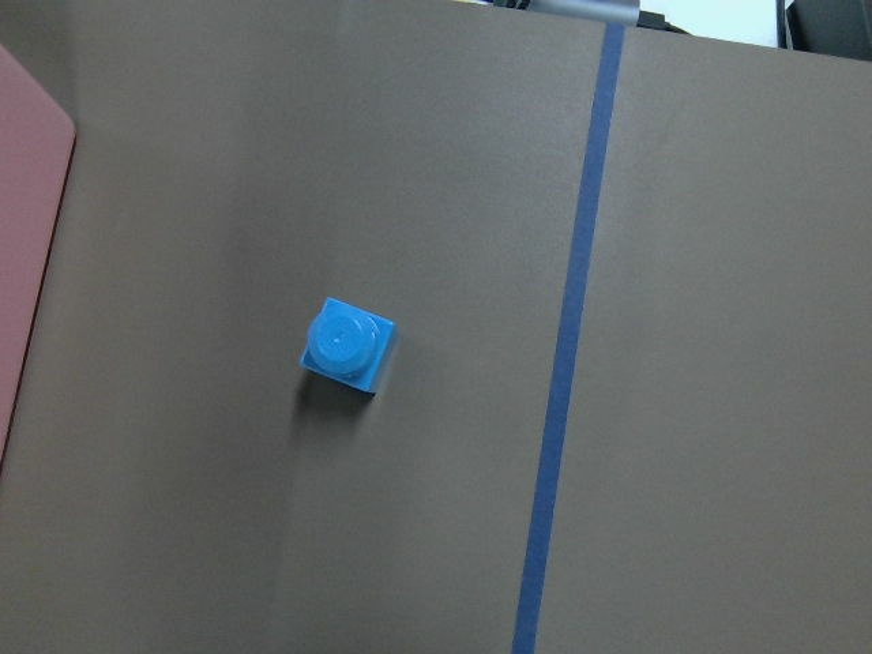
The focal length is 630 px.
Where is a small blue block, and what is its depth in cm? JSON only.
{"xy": [349, 344], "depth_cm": 24.6}
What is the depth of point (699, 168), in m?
0.315
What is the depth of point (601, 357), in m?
0.301
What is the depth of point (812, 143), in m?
0.318
